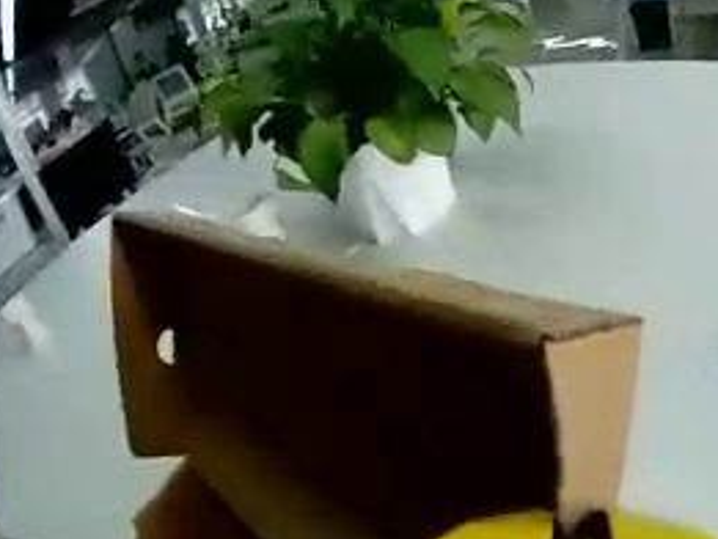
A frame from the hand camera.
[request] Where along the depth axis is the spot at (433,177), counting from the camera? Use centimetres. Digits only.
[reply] 65.9
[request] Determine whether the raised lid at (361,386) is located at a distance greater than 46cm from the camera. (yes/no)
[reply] no
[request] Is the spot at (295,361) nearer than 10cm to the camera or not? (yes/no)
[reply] no
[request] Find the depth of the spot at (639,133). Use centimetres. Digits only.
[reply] 66.8
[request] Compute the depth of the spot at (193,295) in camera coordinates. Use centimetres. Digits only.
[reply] 30.7
